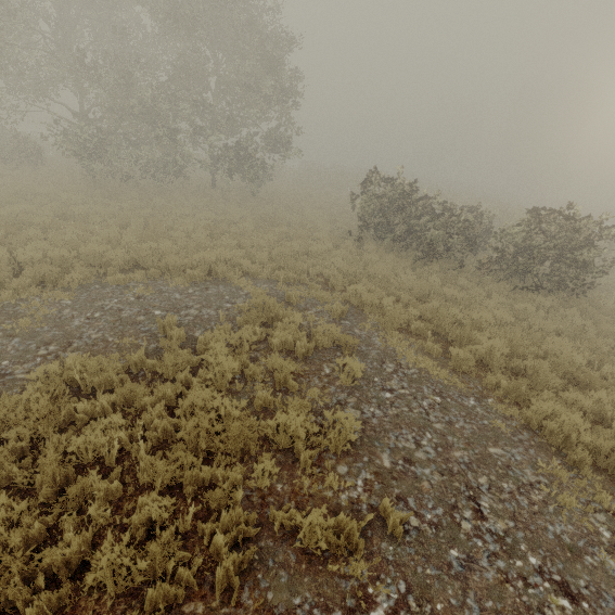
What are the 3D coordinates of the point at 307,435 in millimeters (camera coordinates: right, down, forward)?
(6, 2130, 5754)

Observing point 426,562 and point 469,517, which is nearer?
point 426,562

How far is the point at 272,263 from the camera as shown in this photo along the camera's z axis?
12.2 m

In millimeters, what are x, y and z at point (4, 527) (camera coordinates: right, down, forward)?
(-3154, 2300, 3682)

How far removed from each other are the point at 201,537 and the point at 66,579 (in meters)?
1.33

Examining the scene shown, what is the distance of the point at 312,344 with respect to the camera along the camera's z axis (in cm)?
772

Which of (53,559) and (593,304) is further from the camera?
(593,304)

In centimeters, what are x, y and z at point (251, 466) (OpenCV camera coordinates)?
(-82, 234, 510)

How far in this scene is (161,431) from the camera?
5.24 m

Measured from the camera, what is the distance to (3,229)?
11.1m

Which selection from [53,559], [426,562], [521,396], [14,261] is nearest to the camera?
[53,559]

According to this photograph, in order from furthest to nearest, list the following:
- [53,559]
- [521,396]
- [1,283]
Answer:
[1,283] > [521,396] > [53,559]

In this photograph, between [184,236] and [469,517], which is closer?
[469,517]

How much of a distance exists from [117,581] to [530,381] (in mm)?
8279

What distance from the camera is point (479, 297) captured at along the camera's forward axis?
11783mm

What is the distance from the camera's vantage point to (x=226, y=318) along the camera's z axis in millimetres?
8981

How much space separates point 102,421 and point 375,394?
4755 millimetres

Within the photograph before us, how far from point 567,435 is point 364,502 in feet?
13.7

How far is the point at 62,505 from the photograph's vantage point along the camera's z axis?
14.1 feet

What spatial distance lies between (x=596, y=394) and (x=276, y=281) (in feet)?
29.1

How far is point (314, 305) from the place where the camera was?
10.4 metres
